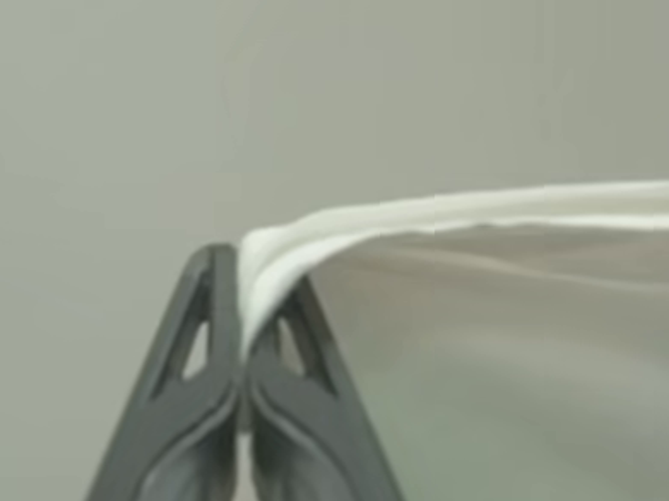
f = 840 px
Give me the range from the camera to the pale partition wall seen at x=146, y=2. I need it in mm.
469 mm
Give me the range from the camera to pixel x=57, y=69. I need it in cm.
46.5 cm
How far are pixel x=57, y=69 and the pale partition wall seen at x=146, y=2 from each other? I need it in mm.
65 mm
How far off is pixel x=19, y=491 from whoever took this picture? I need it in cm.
49.5 cm
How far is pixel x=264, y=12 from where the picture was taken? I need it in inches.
19.1 in
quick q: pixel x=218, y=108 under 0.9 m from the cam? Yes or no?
yes
